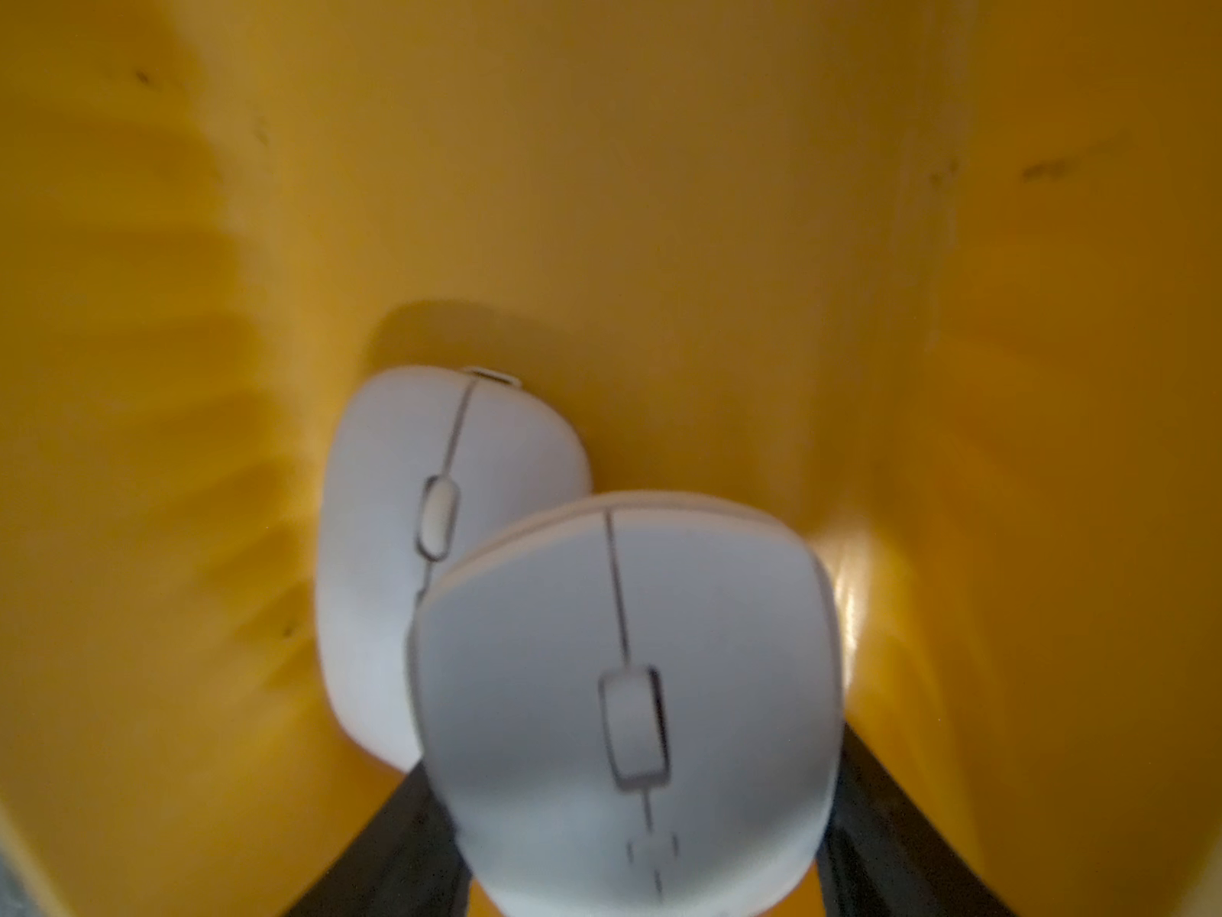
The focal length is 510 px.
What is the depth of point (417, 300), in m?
0.108
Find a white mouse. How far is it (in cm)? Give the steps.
Pixel: (625, 647)
Edge pixels: (414, 704), (842, 704)
Size in pixels = 842 - 414 = 428 px
Actual size ≈ 5.9 cm
Distance = focal length * actual size / size in pixels = 510 * 5.9 / 428 = 7.0 cm
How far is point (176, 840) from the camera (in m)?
0.106
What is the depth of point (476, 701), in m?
0.069
